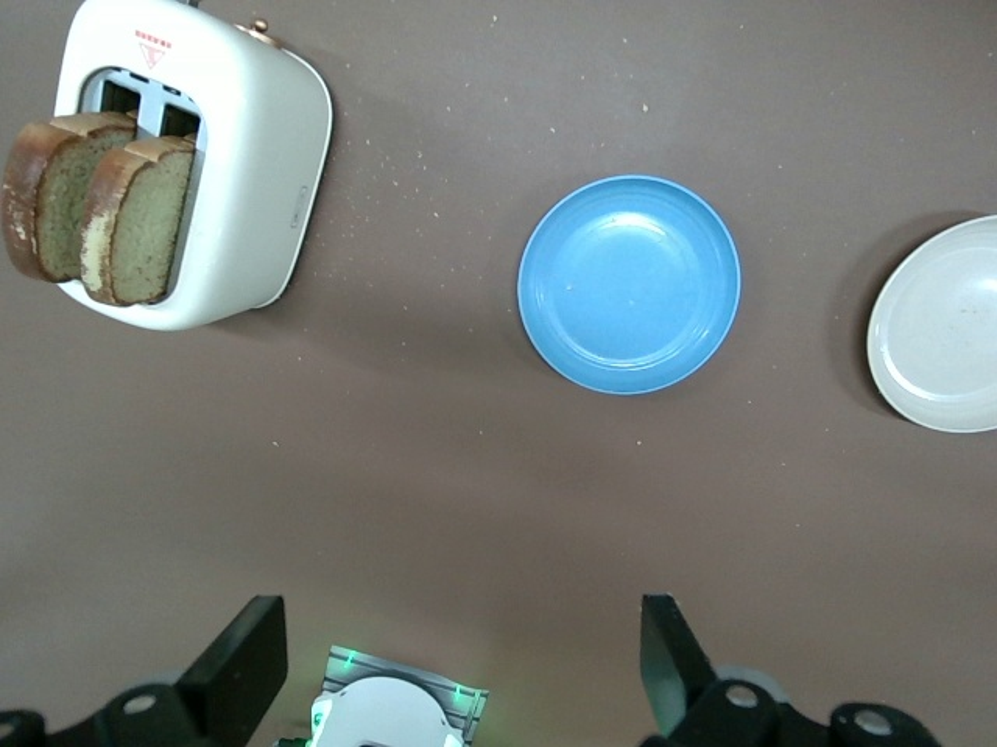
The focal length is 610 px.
How far and in which direction is the tan bread slice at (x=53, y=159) from the gripper's fingertips? Give it as x, y, z in centimetres using camera axes x forward, y right, z down. (18.2, -25.0, -19.0)
How is the toaster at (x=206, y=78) positioned relative to the gripper's fingertips? Answer with x, y, z in centimetres, where the camera axes are x forward, y right, z down. (22.3, -18.2, -25.8)
